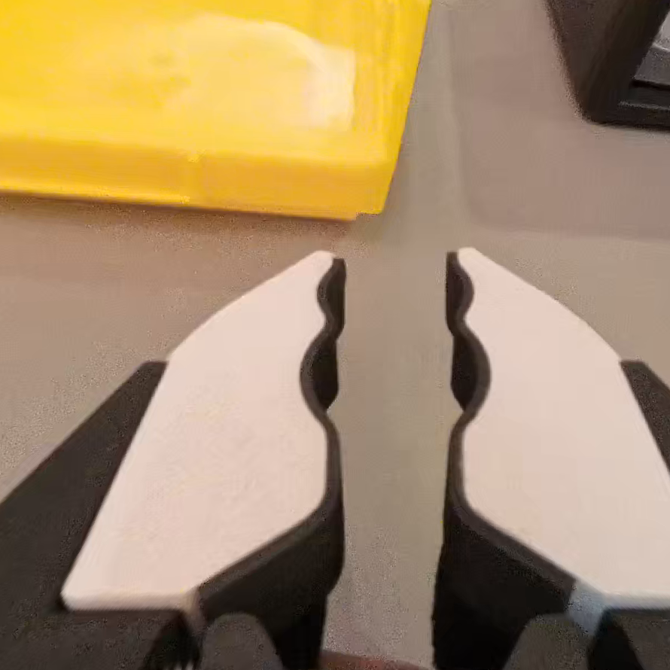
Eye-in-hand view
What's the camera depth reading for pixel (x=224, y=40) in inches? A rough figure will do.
12
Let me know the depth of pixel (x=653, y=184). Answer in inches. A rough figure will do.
11
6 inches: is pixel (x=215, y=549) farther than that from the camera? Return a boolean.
False
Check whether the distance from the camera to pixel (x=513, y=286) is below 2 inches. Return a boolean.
False
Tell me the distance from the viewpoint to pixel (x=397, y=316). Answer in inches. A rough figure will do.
9
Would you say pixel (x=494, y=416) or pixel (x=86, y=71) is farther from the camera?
pixel (x=86, y=71)
